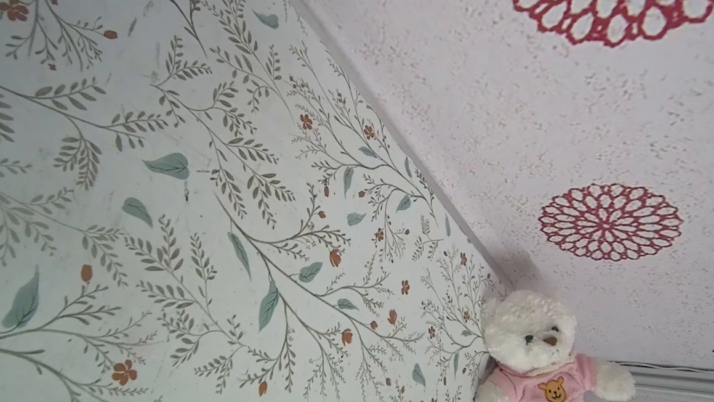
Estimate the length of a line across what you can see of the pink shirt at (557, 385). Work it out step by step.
True span ~ 13.2 cm
Edge pixels: (505, 393), (594, 381)
Span in pixels = sqrt((594 - 505)**2 + (393 - 381)**2) = 90 px
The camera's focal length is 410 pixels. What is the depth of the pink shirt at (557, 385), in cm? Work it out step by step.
Depth = focal length * true span / span in pixels = 410 * 13.2 / 90 = 60.1 cm
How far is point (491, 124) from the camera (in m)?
0.503
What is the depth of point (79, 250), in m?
0.260
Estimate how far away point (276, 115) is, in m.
0.385
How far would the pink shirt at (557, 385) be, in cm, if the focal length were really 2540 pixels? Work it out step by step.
Depth = focal length * true span / span in pixels = 2540 * 13.2 / 90 = 372.5 cm
